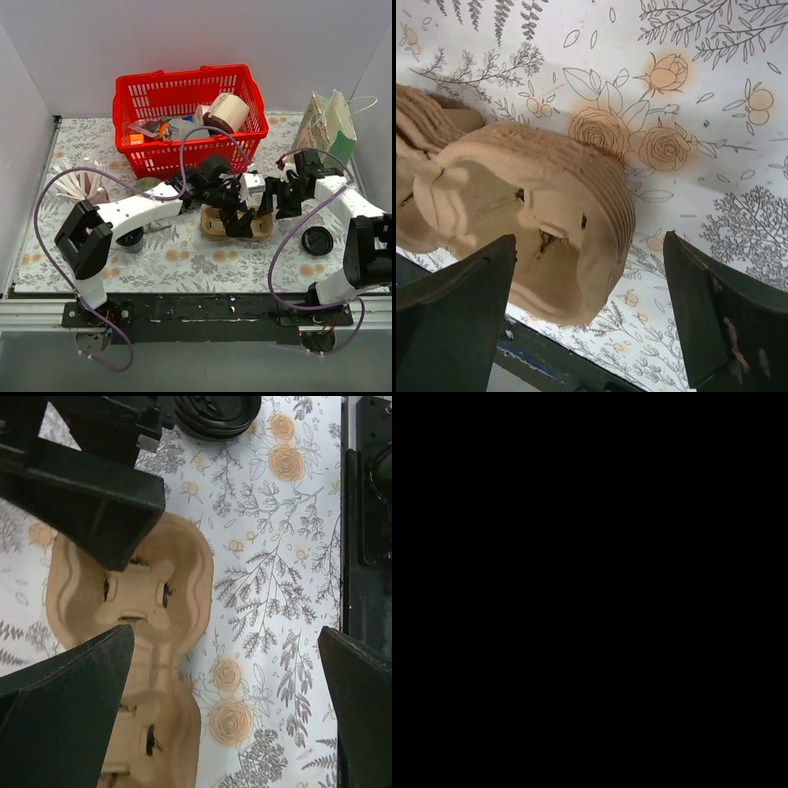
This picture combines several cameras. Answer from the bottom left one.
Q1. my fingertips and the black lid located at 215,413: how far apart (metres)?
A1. around 0.231 m

